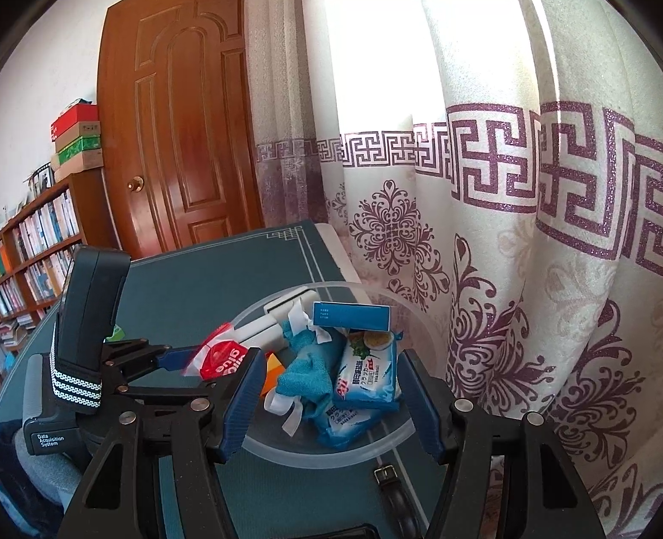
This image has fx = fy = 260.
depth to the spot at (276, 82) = 52.3 cm
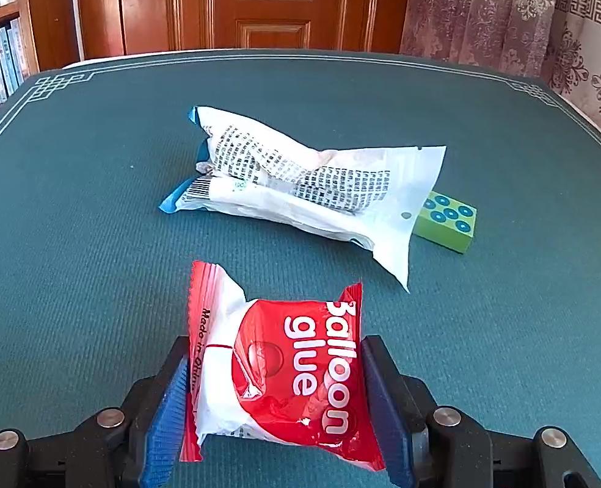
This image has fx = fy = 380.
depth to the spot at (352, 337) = 11.2 cm
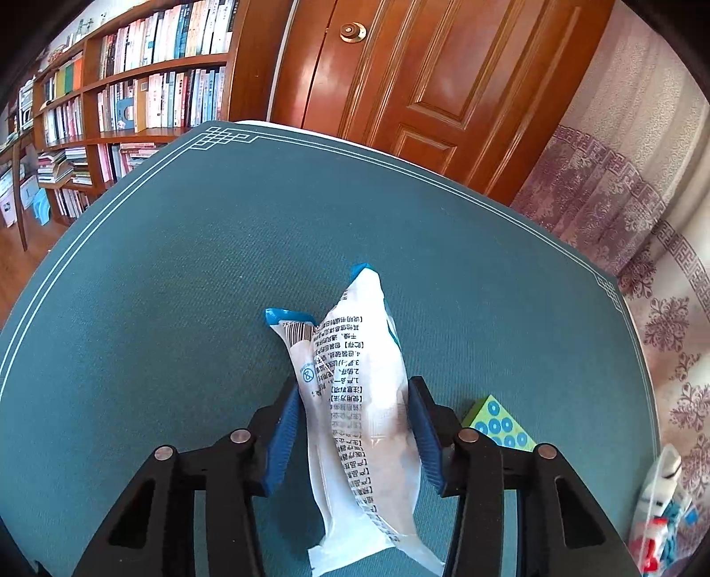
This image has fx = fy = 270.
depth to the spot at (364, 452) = 8.9 cm
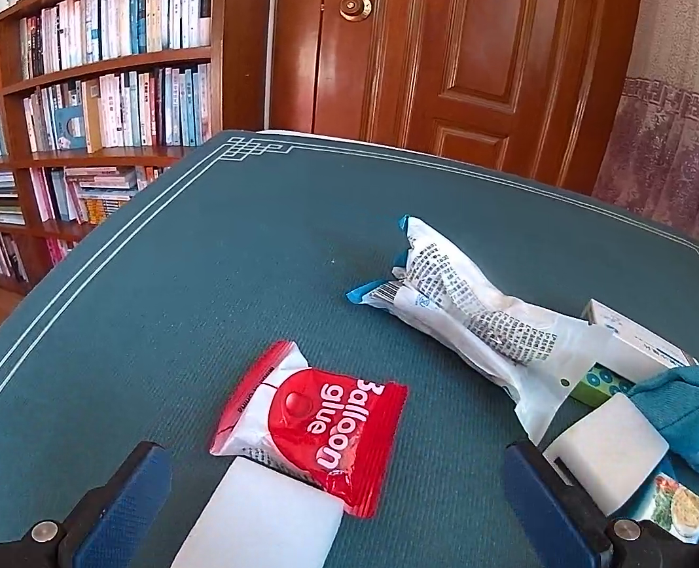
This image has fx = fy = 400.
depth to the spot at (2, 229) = 105.7 cm
